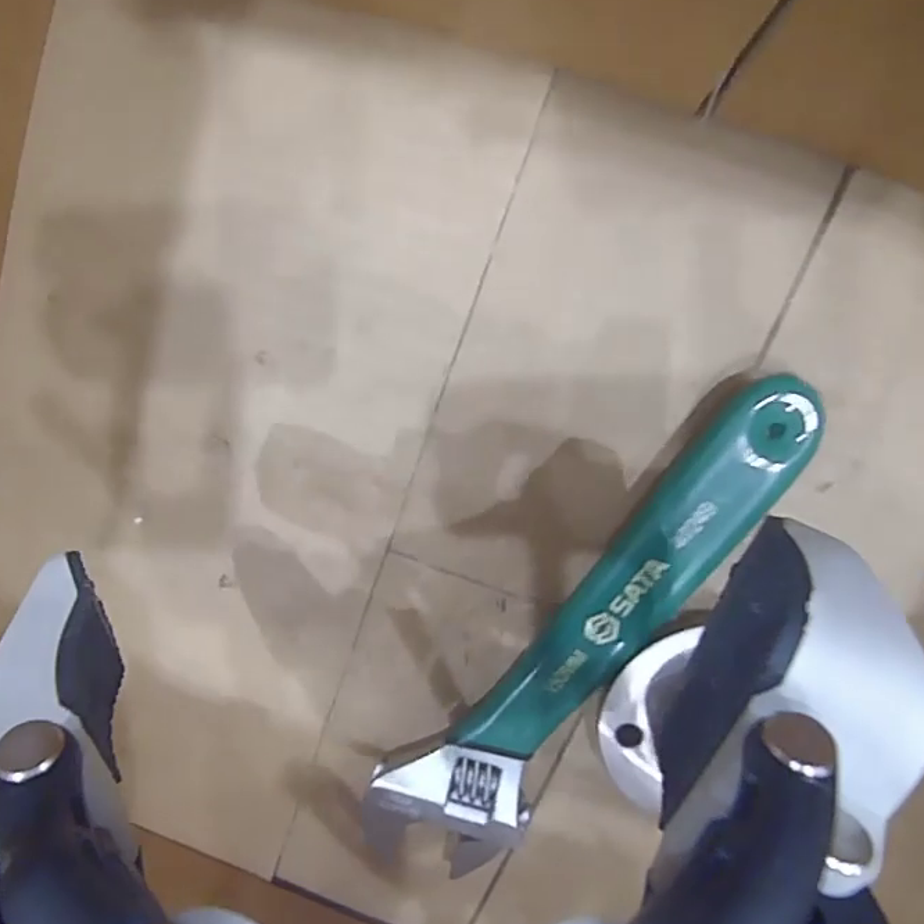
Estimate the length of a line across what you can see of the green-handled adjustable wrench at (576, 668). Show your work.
Actual span: about 13.3 cm
Edge pixels: (429, 821), (822, 415)
Span in pixels = sqrt((822 - 429)^2 + (821 - 415)^2) = 565 px
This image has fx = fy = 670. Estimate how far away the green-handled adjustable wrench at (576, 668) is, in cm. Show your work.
Depth = focal length * actual span / span in pixels = 670 * 13.3 / 565 = 15.8 cm
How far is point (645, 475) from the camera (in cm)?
14.9
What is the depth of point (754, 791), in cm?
7.2
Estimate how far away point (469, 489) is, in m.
0.156
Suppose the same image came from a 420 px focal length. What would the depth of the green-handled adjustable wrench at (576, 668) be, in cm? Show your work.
Depth = focal length * actual span / span in pixels = 420 * 13.3 / 565 = 9.9 cm
